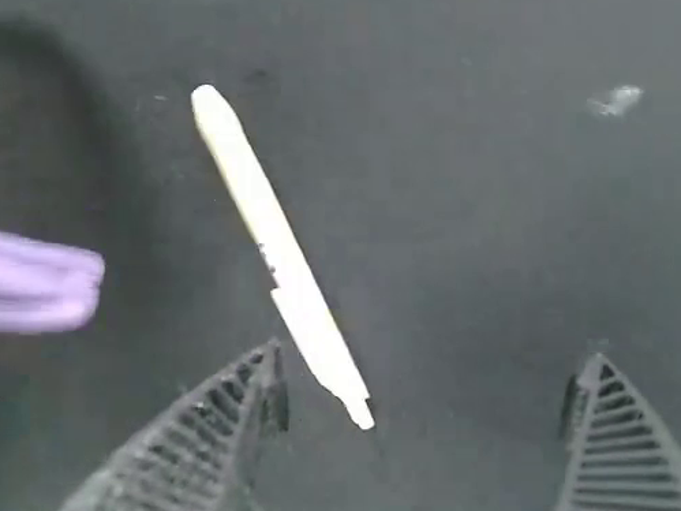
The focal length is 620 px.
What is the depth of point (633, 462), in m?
0.098
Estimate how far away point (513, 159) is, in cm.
26.7
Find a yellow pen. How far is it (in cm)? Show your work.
Position in the image: (277, 249)
Endpoints: (199, 88), (359, 426)
Span in pixels = √((359 - 199)² + (426 - 88)²) = 374 px
Actual span ≈ 14.9 cm
Distance = focal length × actual span / span in pixels = 620 × 14.9 / 374 = 24.7 cm
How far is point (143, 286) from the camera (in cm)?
23.4
